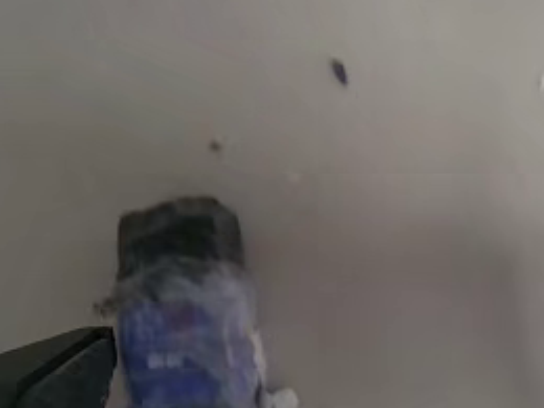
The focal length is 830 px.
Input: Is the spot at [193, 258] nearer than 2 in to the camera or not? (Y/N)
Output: N.
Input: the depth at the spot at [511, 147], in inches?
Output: Estimated at 4.3 in.
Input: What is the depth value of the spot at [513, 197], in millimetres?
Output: 110 mm from the camera.
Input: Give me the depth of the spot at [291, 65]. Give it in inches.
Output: The spot at [291, 65] sits about 4.5 in away.
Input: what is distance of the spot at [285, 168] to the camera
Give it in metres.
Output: About 0.115 m from the camera.
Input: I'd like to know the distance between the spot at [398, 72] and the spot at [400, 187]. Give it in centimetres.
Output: Close to 1.6 cm.
